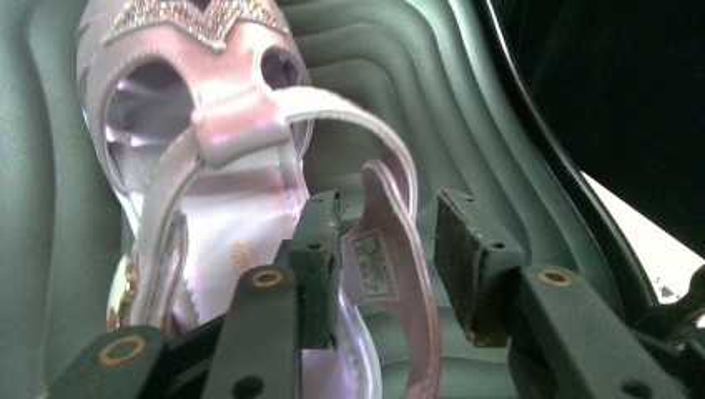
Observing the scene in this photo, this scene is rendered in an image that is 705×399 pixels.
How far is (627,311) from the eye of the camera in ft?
0.54

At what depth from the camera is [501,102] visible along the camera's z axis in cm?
19.6

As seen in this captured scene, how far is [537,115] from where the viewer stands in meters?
0.19

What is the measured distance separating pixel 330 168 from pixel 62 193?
98 millimetres

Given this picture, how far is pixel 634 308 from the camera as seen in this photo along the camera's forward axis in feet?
0.53

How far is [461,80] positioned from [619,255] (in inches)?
4.56

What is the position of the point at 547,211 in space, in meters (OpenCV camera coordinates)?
(0.095, 0.006, 0.176)

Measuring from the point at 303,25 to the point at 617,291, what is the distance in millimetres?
198

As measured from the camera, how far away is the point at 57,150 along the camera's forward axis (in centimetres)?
12.5

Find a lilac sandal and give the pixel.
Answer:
(225, 167)

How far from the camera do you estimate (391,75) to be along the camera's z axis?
18.3cm

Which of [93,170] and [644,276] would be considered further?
[644,276]

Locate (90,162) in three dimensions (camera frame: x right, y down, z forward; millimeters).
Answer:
(-94, -14, 129)

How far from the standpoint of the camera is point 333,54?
17.8cm

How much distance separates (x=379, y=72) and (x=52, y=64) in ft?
0.44

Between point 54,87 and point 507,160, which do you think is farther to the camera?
point 507,160

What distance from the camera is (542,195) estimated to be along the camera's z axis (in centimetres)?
17.9

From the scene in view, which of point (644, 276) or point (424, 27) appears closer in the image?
point (644, 276)
